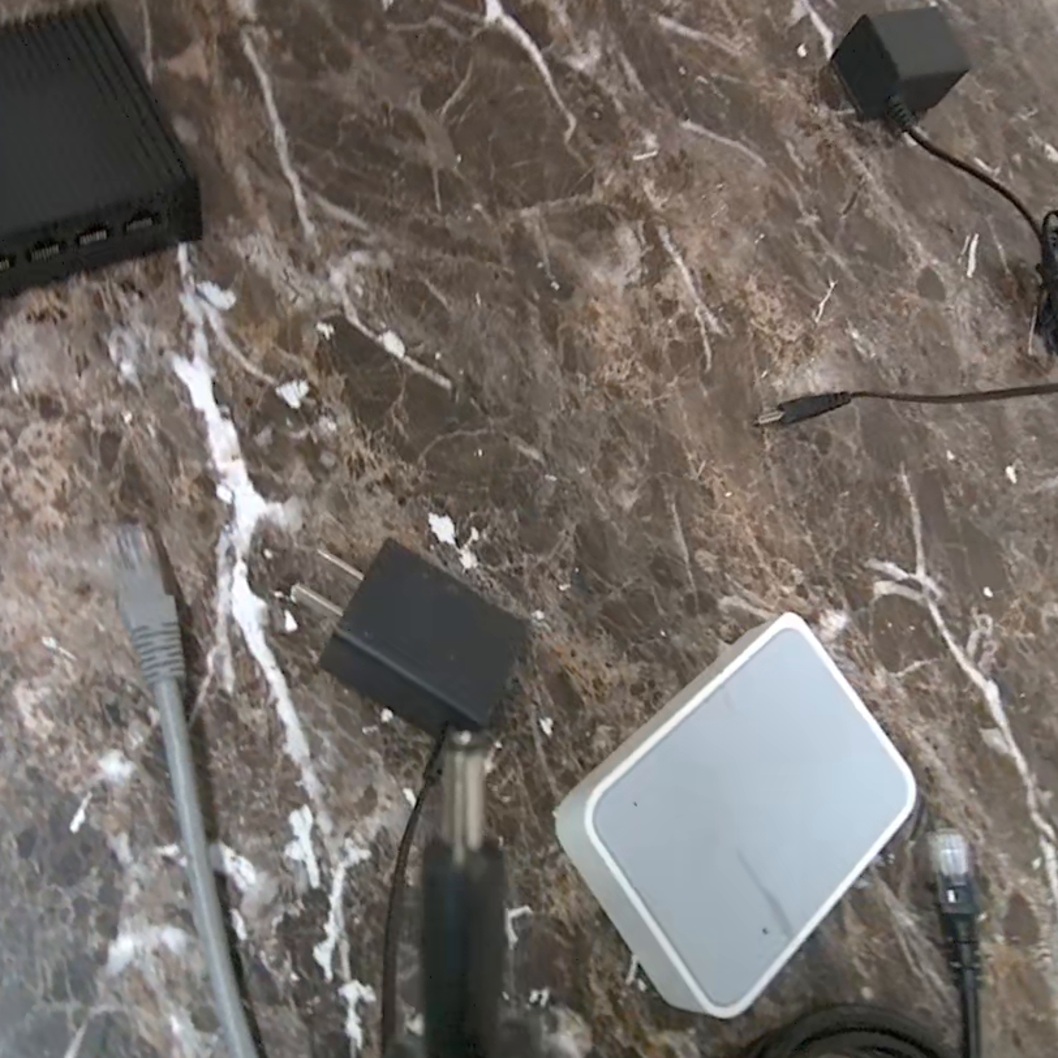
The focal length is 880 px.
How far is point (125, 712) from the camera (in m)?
0.240
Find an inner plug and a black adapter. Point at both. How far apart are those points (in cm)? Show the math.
Inner plug: pixel (145, 602), depth ≈ 24.0 cm
Black adapter: pixel (425, 635), depth ≈ 25.4 cm
Gap in the image plane ≈ 7.6 cm
Depth gap = 25.4 - 24.0 = 1.4 cm
Total distance = √(gap in the image plane² + depth gap²) = √(7.6² + 1.4²) = 7.7 cm
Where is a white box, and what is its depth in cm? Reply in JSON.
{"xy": [744, 804], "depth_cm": 26.1}
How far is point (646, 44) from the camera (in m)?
0.381
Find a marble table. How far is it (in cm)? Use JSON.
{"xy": [637, 250], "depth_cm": 34.4}
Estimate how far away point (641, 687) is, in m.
0.288
